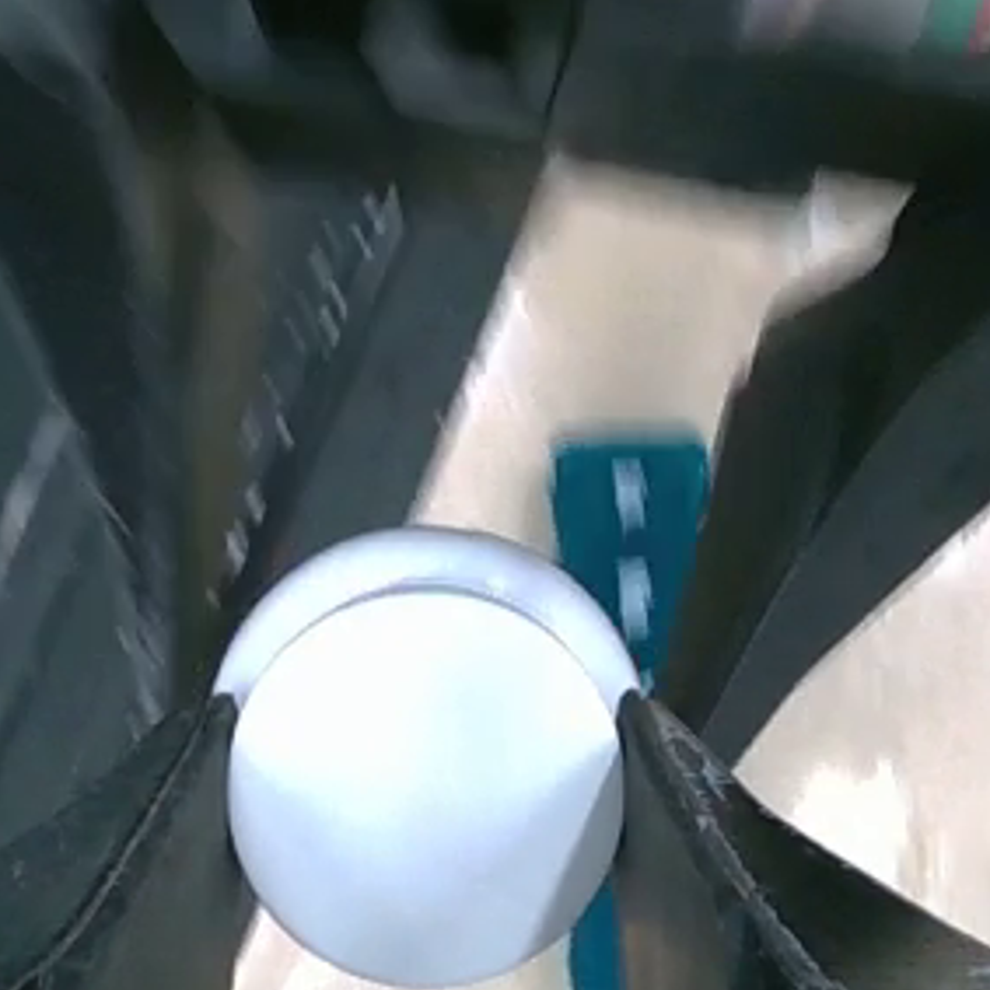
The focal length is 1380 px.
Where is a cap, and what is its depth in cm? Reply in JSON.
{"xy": [425, 799], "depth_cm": 13.2}
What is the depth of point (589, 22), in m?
0.108
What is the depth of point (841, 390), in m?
0.137
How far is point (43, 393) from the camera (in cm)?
38.2
